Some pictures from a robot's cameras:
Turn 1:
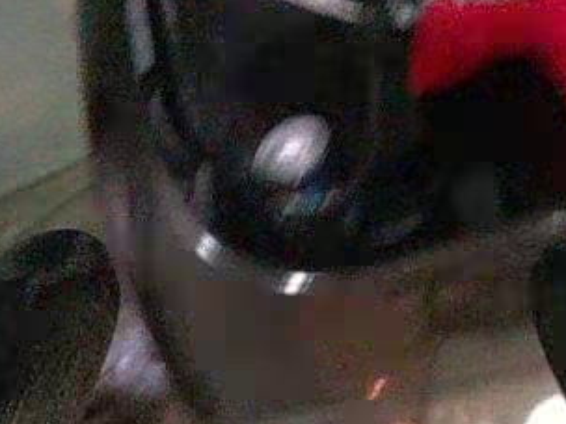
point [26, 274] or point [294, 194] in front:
point [26, 274]
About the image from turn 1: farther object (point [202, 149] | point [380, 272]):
point [202, 149]
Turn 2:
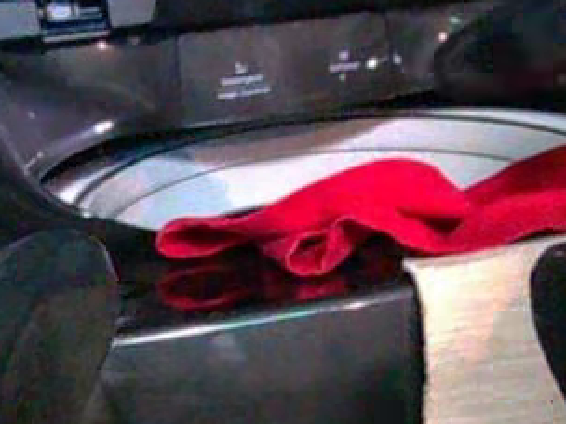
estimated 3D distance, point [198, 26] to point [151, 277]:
33.4 centimeters
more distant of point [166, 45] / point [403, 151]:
point [403, 151]
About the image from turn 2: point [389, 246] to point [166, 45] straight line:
34.6 centimeters
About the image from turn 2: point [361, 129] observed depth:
64.5 centimeters
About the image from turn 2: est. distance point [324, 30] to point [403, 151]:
14.1 centimeters
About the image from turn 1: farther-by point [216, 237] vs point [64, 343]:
15.4 centimeters
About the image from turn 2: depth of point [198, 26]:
54.3 centimeters
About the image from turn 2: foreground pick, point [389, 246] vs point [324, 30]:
point [389, 246]
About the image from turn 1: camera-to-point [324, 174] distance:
25.8 centimeters
